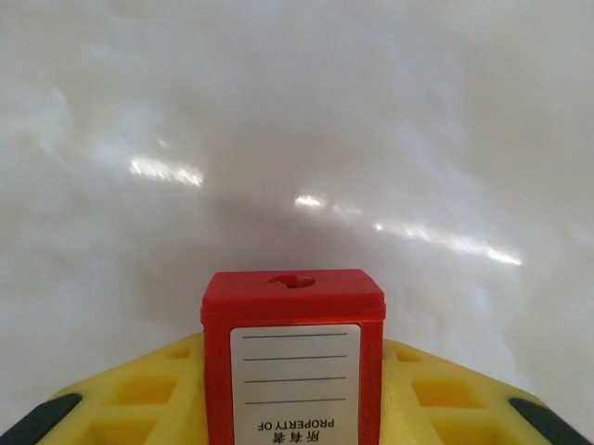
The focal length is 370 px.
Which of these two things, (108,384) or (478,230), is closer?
(108,384)

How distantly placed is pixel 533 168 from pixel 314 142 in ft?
0.216

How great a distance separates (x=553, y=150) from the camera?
0.106 meters

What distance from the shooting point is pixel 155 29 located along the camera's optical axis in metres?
0.087

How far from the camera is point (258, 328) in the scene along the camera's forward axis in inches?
2.86

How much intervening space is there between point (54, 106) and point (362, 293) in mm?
85

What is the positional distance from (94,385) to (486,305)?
11.0 centimetres

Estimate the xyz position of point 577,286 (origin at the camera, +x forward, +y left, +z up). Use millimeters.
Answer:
(118, -94, -20)

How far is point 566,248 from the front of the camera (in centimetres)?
11.4

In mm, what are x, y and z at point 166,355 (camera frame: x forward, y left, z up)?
(80, 27, -29)

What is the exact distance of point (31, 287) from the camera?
9.8cm

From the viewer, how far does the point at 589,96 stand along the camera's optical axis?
0.339 ft

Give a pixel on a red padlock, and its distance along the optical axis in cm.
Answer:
(295,352), 7.3 cm

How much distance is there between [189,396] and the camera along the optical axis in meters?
0.065

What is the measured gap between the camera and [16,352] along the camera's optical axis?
10.2 cm

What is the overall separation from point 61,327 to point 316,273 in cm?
7.3

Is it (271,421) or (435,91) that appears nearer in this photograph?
(271,421)
